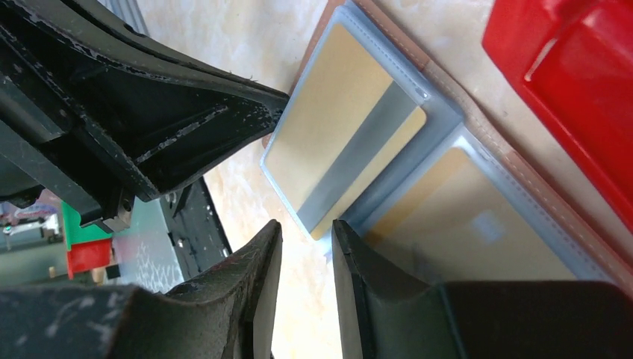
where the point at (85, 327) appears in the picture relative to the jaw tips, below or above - below
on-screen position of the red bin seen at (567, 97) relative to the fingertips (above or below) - above
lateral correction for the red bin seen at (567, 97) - 5.1 centimeters to the right
